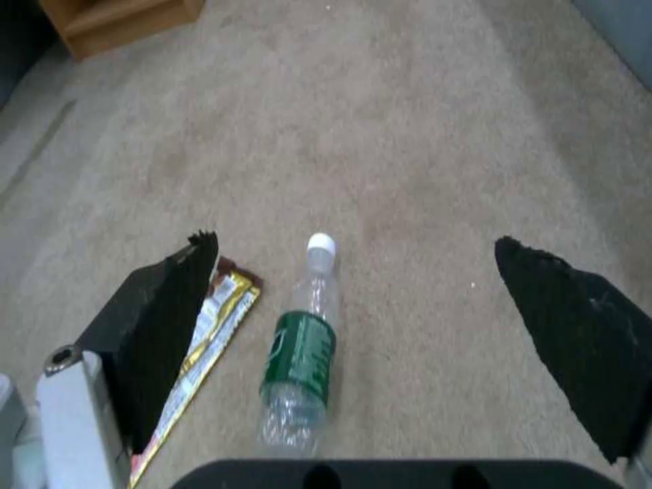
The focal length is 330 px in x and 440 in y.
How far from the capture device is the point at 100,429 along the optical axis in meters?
0.058

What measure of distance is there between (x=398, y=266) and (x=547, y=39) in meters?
0.388

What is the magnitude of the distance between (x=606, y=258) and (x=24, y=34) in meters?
1.545

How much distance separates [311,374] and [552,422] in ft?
0.634

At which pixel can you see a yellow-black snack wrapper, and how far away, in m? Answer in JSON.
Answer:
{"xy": [221, 316], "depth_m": 0.382}

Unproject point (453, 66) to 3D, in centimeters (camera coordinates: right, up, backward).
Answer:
(20.3, 21.6, -52.8)

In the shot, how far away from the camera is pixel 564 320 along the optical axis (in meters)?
0.085

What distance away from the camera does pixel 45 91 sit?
92.0 centimetres

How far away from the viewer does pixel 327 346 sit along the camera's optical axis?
0.936 ft

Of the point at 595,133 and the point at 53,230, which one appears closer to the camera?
the point at 595,133

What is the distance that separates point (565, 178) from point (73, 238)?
2.334ft

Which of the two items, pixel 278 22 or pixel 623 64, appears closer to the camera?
pixel 623 64

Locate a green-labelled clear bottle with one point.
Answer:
[301, 356]

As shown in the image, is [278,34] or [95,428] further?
[278,34]

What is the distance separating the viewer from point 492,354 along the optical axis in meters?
0.296

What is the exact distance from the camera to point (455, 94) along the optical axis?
0.490 meters

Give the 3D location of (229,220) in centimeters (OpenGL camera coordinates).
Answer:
(-14.0, 2.7, -47.1)

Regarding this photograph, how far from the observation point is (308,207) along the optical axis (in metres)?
0.445

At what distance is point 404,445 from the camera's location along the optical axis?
27.7 cm
